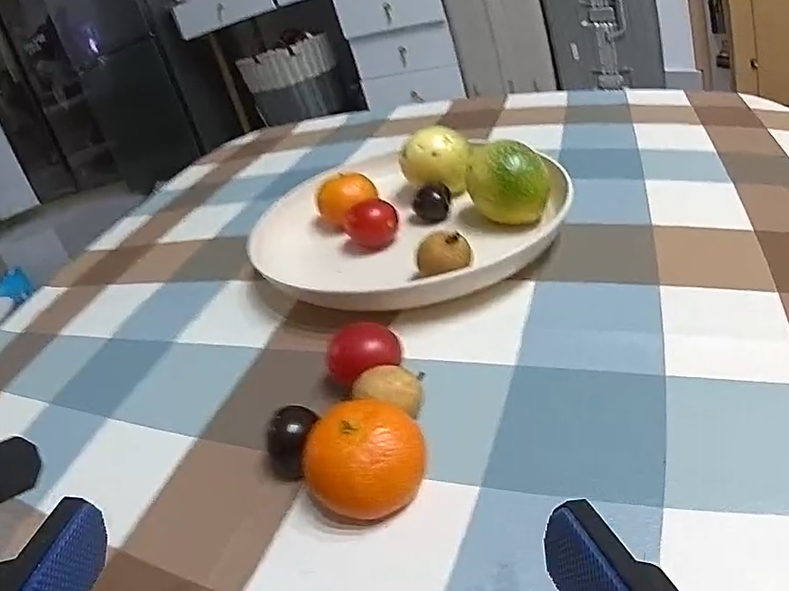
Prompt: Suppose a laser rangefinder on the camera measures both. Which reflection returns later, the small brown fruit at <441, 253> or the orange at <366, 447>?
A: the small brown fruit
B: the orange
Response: A

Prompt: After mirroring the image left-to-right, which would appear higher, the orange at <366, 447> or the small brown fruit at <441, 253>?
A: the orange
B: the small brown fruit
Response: B

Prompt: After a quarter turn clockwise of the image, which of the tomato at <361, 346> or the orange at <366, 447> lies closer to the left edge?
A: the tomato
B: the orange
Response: B

